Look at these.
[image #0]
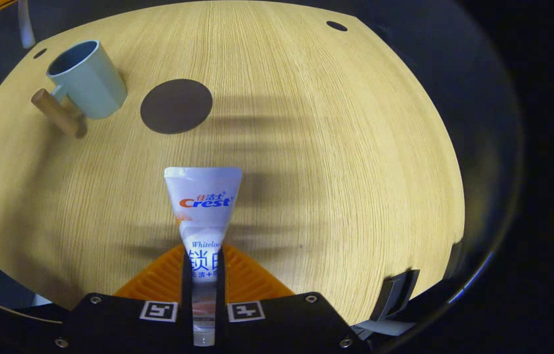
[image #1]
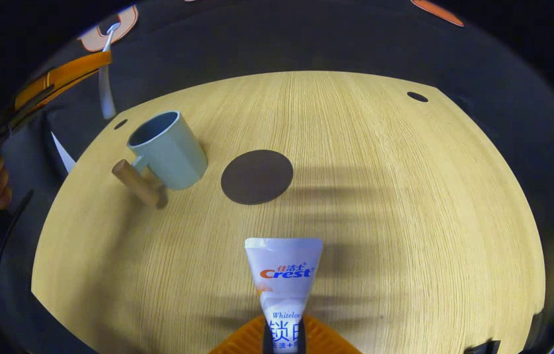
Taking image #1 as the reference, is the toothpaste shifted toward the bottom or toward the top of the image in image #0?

Toward the top

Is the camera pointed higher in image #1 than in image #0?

Yes

